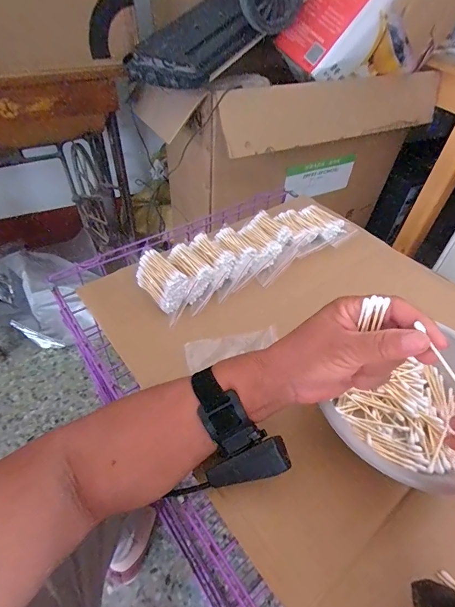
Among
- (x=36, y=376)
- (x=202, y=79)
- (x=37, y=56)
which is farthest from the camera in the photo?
(x=36, y=376)

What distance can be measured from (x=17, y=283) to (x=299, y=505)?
1.051m

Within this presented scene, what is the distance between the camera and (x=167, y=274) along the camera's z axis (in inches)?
17.58

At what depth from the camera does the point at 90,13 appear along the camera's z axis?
68.1 cm

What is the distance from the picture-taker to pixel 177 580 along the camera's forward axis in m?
0.721

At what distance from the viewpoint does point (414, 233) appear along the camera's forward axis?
1257 mm

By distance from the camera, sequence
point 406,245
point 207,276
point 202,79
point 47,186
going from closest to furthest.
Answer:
1. point 207,276
2. point 202,79
3. point 47,186
4. point 406,245

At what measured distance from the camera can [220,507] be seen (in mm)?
335

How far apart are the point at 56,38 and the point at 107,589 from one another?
105.8 cm

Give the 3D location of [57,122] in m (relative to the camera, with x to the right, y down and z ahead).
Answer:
(-0.416, -0.445, 0.846)

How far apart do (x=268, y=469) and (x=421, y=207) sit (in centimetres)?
123.0

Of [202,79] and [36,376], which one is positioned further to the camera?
[36,376]

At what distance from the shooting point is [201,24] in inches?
29.02

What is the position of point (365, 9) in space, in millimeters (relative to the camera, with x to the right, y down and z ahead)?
(309, -657, 756)

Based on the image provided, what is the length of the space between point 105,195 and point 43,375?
56.4cm

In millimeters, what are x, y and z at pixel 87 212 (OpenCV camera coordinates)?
(-432, -280, 1061)

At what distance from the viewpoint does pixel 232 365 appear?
0.295 m

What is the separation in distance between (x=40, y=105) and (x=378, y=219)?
120.5 centimetres

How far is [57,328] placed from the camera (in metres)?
1.072

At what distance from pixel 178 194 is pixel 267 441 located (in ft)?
3.266

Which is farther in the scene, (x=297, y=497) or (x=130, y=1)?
(x=130, y=1)

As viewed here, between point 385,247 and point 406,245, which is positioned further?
point 406,245

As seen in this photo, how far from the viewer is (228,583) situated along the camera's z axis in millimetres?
719
